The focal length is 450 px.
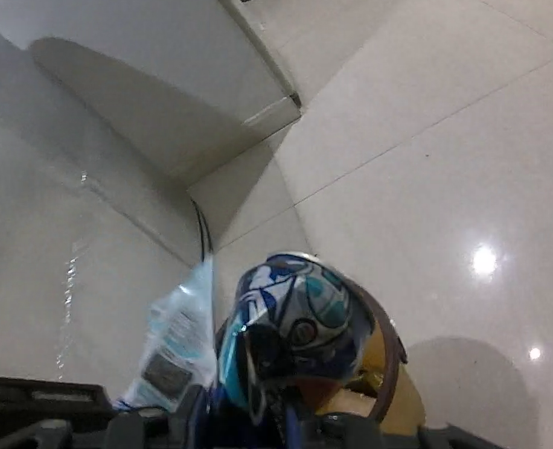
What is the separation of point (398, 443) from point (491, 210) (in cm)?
77.5

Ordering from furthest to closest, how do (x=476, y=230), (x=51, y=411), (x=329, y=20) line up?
(x=329, y=20) > (x=476, y=230) > (x=51, y=411)

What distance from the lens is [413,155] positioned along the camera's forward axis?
3.090 feet

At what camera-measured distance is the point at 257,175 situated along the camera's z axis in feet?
3.874

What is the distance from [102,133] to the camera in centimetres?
94.4

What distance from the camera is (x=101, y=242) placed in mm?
732

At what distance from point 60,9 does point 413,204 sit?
2.970 ft

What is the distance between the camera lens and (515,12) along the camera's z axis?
3.449 feet

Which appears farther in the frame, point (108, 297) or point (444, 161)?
point (444, 161)

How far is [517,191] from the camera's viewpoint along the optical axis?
29.77 inches

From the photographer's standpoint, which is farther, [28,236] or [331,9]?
[331,9]

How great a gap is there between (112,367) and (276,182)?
65.6 centimetres

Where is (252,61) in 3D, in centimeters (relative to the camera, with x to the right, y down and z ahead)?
(-5.8, -42.3, 111.4)

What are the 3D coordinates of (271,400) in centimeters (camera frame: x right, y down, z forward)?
(-0.1, 4.6, 11.2)

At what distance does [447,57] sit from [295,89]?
43.6 cm

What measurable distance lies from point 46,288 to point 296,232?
0.562m

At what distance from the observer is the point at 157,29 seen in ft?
3.268

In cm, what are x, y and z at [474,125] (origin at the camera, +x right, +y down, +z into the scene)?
(43.0, -22.4, 90.0)

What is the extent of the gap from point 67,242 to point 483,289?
67.8cm

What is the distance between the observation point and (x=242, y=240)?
1.059 m

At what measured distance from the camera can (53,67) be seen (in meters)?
0.982

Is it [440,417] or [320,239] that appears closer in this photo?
[440,417]

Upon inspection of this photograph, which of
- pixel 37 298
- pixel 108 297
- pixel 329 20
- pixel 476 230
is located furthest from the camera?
pixel 329 20
